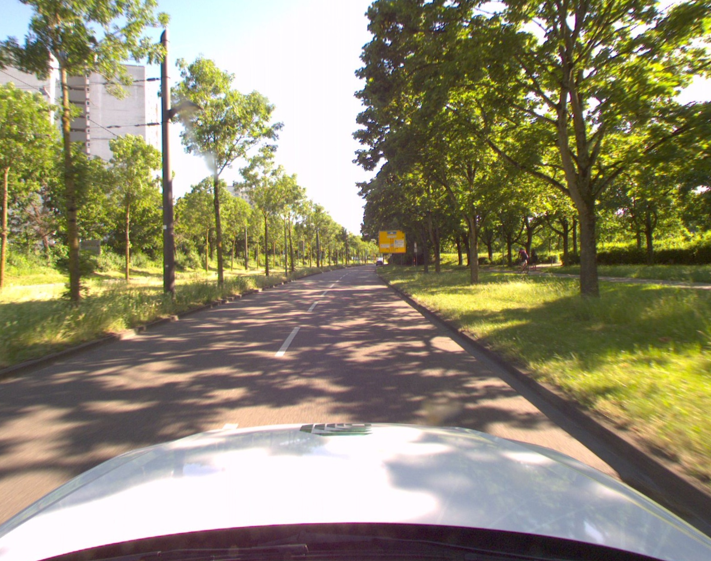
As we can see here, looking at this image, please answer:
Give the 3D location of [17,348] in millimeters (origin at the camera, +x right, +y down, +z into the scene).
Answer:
(-5017, 989, 6232)

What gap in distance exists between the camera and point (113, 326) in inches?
338

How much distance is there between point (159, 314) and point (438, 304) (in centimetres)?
739

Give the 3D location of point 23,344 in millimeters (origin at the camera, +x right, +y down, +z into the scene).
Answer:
(-5245, 985, 6632)

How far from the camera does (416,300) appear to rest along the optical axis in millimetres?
14624

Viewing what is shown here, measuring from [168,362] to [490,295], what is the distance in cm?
1127

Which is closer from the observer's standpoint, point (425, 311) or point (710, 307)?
point (710, 307)

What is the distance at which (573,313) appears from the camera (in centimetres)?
973

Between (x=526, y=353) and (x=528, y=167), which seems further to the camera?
(x=528, y=167)

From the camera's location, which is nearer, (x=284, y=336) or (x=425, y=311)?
(x=284, y=336)

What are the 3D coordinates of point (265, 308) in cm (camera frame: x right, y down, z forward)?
(-289, 86, 1373)

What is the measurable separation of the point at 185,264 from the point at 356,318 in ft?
183

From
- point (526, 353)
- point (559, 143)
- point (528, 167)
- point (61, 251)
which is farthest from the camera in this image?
point (61, 251)

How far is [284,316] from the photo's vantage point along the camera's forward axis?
11667mm

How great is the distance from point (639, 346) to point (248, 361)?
5634mm

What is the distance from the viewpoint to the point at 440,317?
10.3 m

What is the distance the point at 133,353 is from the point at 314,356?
9.98ft

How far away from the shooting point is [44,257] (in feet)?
121

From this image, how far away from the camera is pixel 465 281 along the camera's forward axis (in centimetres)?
2322

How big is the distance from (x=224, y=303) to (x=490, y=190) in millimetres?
11033

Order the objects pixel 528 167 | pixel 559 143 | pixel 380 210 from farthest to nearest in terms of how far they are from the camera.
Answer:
pixel 380 210 > pixel 528 167 > pixel 559 143

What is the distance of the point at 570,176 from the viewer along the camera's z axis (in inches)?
428

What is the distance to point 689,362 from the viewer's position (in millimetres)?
5432
